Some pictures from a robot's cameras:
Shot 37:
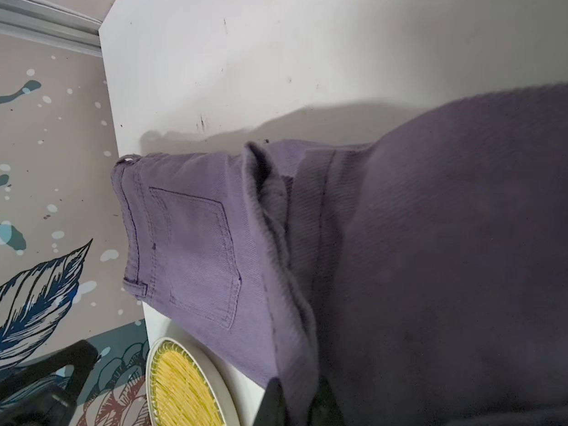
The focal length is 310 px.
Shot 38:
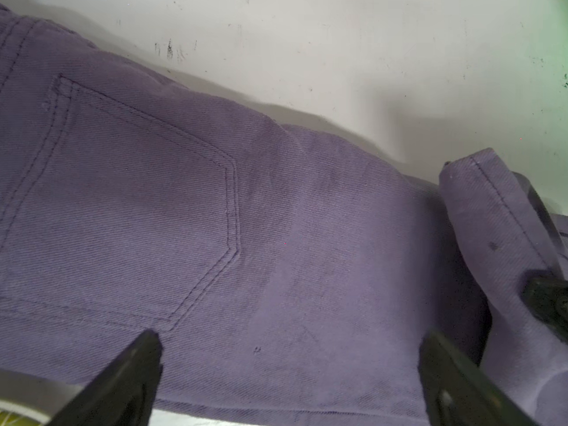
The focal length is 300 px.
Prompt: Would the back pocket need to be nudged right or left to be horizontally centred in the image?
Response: right

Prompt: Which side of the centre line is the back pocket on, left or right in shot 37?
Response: left

